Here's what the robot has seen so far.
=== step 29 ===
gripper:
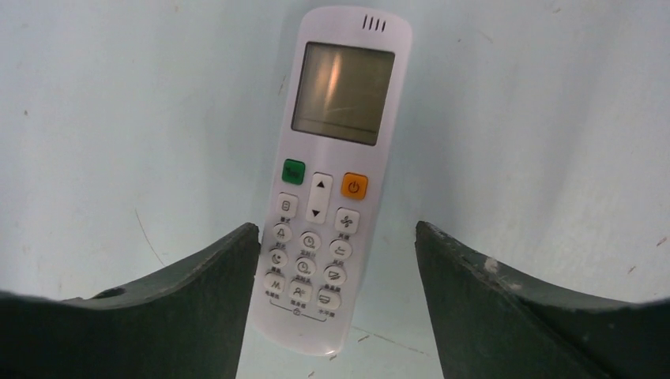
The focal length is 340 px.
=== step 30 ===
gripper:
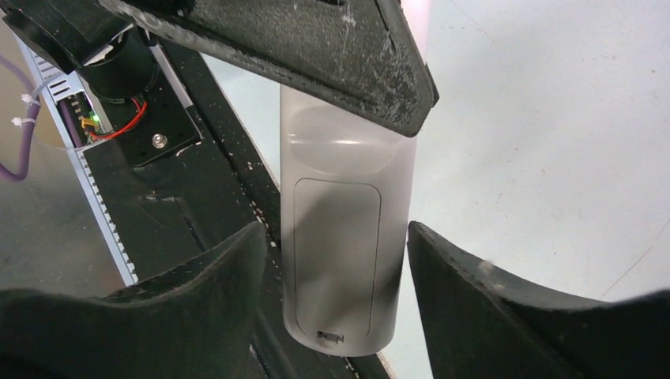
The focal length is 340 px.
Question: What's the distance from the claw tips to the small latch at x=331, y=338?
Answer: The distance from the fingertips to the small latch at x=331, y=338 is 2 inches.

